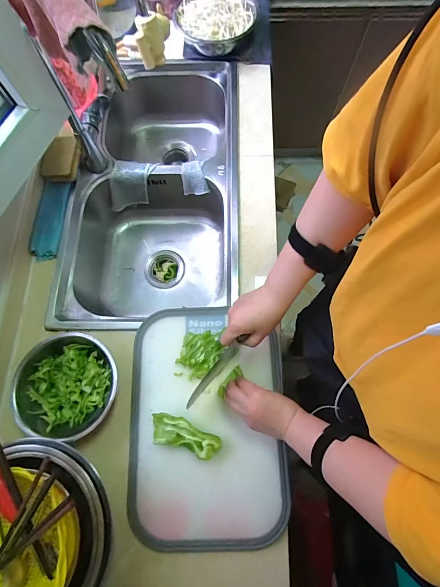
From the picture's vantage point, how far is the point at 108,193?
30.85 inches

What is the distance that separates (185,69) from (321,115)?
791 mm

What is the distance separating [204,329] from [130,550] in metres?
0.378

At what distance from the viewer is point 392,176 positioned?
12.03 inches

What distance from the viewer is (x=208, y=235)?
86.1cm

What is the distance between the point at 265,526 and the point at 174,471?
0.174m

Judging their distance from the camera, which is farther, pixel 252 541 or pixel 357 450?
pixel 252 541

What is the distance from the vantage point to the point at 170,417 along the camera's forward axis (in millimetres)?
542

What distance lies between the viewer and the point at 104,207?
806mm

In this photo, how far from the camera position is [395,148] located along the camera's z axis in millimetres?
288

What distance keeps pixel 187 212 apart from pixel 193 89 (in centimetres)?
34.3

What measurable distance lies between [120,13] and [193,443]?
103.4 centimetres

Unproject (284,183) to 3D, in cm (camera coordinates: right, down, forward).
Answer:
(32.1, -54.7, 154.8)

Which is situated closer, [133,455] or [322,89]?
[133,455]

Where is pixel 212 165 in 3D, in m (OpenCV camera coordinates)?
(-0.018, -0.315, 0.764)

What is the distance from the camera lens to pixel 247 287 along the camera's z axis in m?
0.664

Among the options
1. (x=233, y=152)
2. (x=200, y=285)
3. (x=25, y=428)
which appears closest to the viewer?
(x=25, y=428)

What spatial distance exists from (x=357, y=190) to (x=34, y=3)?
0.462 metres

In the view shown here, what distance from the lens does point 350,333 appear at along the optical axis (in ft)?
1.279

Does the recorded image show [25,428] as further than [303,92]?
No

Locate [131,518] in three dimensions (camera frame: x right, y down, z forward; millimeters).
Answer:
(-145, 368, 509)

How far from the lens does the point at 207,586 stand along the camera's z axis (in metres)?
0.510

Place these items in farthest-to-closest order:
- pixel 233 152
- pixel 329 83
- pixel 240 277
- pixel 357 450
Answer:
pixel 329 83 → pixel 233 152 → pixel 240 277 → pixel 357 450
